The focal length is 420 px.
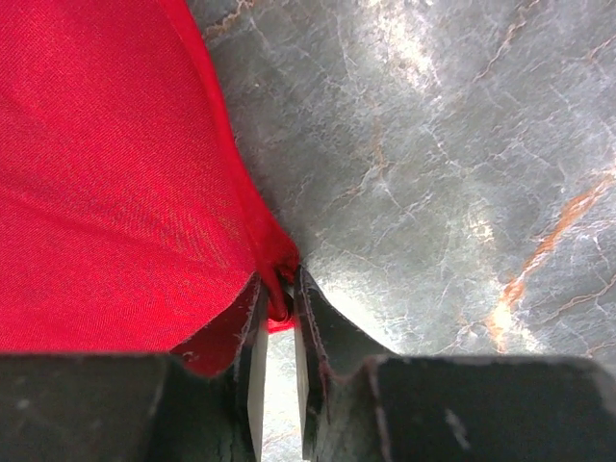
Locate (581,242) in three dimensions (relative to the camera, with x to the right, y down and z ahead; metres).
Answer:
(0.092, 0.004, 0.144)

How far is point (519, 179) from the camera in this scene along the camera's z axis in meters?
0.131

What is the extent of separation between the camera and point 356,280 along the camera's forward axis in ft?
0.502

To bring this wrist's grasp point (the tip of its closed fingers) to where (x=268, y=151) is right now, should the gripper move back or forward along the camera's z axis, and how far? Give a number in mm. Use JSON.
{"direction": "back", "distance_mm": 25}

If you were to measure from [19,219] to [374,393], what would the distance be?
5.66 inches

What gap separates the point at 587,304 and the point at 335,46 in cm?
13.4

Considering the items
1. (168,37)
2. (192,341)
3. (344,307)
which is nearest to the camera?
(192,341)

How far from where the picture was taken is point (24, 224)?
135 millimetres

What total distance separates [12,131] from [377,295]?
13.1cm

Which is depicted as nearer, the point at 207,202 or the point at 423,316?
the point at 207,202

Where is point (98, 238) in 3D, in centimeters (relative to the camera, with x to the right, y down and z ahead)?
(-7.2, 0.2, 13.8)

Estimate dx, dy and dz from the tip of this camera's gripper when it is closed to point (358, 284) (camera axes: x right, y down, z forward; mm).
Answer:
(28, 2, 5)

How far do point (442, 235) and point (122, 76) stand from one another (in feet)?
0.359

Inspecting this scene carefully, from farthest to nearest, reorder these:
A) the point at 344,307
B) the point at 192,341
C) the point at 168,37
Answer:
the point at 344,307
the point at 168,37
the point at 192,341

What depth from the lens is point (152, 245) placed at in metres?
0.140

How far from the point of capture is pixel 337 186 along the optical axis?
131 millimetres

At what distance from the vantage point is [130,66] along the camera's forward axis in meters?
0.108

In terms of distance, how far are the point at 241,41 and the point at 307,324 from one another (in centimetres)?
7.4

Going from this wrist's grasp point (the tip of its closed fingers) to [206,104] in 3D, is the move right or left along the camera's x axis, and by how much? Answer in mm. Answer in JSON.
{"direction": "left", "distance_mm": 19}

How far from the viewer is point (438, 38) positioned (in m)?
0.108

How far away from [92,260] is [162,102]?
6.6 cm

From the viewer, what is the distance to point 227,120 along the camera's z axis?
0.117 meters

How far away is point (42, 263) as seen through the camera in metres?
0.144

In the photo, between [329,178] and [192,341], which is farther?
[329,178]

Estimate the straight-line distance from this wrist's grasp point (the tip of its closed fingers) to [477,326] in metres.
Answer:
0.081

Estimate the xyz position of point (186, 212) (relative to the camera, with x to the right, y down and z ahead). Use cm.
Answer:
(-3.9, -0.6, 13.2)
